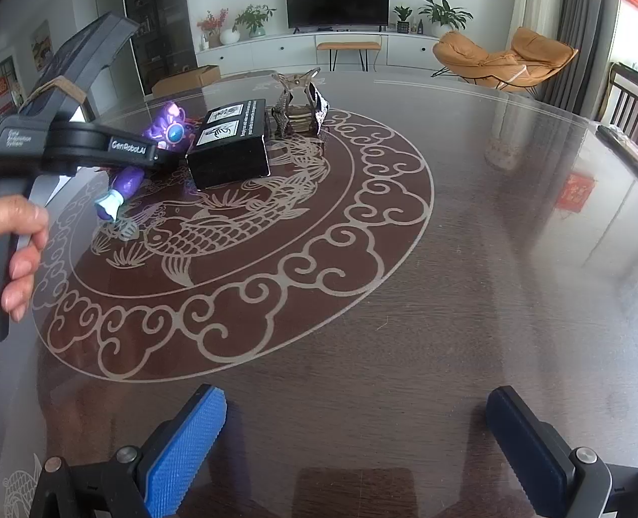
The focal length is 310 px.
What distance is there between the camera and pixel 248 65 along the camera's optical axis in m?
2.448

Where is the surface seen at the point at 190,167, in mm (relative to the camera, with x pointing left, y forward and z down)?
(93, 202, -68)

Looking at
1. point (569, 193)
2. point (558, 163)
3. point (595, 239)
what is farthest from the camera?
point (558, 163)

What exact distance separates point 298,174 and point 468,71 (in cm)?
176.6

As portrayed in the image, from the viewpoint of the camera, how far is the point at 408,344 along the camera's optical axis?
4.75 inches

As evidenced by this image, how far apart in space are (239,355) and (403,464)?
8.0cm

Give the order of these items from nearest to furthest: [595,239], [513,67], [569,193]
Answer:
[595,239]
[569,193]
[513,67]

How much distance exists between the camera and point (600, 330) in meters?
0.110

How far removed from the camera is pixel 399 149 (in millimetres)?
236

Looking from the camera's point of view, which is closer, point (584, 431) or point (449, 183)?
point (584, 431)

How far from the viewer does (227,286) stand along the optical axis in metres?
0.152

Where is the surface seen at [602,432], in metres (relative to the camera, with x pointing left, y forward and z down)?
(-0.123, 0.075, 0.072)

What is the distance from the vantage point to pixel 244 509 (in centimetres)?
8.1

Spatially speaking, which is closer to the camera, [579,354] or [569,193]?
[579,354]

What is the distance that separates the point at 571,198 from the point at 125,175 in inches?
14.20

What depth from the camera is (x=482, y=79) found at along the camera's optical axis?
53.31 inches

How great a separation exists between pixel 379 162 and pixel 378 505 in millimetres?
215

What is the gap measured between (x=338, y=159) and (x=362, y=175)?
0.030 metres

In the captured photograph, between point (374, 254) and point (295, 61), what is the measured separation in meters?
2.837

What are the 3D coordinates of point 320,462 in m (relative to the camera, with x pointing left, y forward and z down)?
(0.001, 0.092, 0.071)

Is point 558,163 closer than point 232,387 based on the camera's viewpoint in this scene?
No

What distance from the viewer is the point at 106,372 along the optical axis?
12.3cm

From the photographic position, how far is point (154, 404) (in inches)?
4.37
